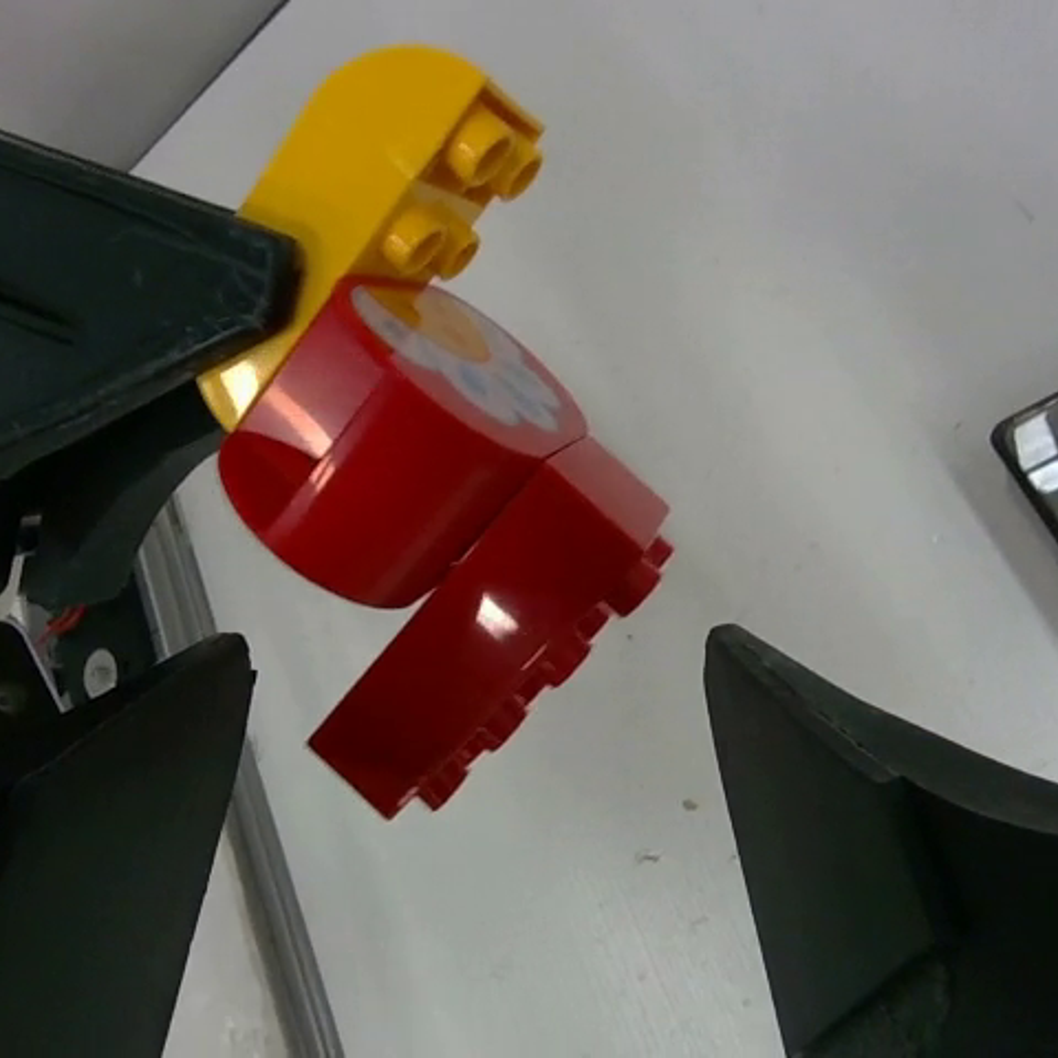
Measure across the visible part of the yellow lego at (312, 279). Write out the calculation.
Physical size ≈ 6.2 cm
Edge pixels: (212, 408), (476, 69)
Size in pixels = √((476 - 212)² + (408 - 69)²) = 430 px
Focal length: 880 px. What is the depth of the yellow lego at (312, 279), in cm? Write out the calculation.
Depth = focal length · physical size / size in pixels = 880 · 6.2 / 430 = 12.7 cm
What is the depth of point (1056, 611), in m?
0.29
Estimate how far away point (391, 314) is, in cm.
12.4
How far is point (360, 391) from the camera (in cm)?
11.4
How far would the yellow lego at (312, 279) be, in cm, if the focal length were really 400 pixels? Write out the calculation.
Depth = focal length · physical size / size in pixels = 400 · 6.2 / 430 = 5.8 cm
